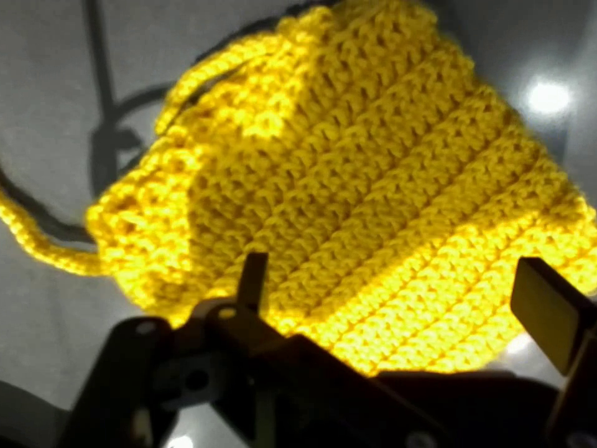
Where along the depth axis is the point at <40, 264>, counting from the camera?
The camera is 8.9 in from the point at <40, 264>.
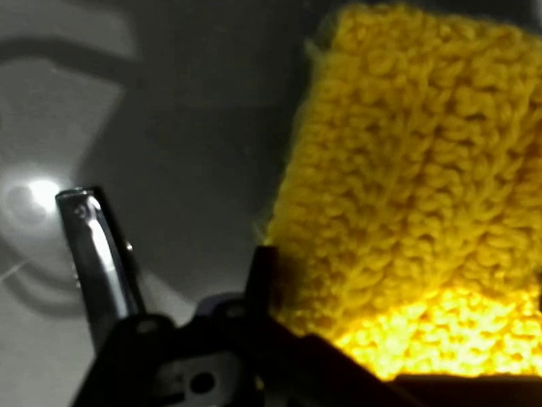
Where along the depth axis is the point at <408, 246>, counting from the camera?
The camera is 5.5 in from the point at <408, 246>.
